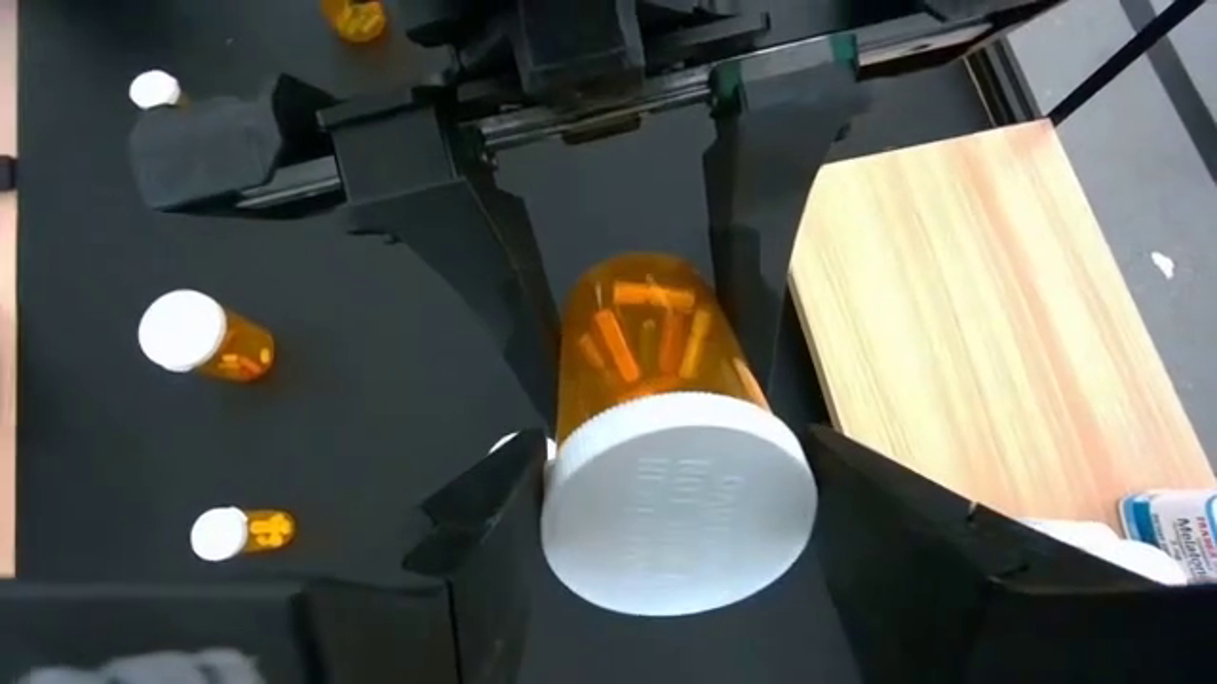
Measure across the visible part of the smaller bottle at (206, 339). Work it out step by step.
True size ≈ 4.2 cm
Edge pixels: (201, 374), (213, 300)
Apparent size = √((213 - 201)² + (374 - 300)²) = 75 px
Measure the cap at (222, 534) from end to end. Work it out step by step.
True size ≈ 2.8 cm
Edge pixels: (191, 534), (246, 534)
Apparent size = 246 - 191 = 55 px
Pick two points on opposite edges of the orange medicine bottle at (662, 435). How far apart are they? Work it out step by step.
True size ≈ 4.2 cm
Edge pixels: (557, 425), (801, 450)
Apparent size = √((801 - 557)² + (450 - 425)²) = 245 px
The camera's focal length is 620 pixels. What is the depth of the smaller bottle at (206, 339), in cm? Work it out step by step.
Distance from the camera = focal length · true size / apparent size = 620 · 4.2 / 75 = 34.7 cm
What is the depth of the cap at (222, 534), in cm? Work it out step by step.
Distance from the camera = focal length · true size / apparent size = 620 · 2.8 / 55 = 31.6 cm
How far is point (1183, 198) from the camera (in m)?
1.375
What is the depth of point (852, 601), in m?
0.085
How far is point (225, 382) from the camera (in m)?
0.403
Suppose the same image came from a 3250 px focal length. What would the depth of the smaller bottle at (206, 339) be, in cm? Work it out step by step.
Distance from the camera = focal length · true size / apparent size = 3250 · 4.2 / 75 = 182.0 cm
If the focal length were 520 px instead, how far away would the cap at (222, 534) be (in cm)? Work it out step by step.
Distance from the camera = focal length · true size / apparent size = 520 · 2.8 / 55 = 26.5 cm
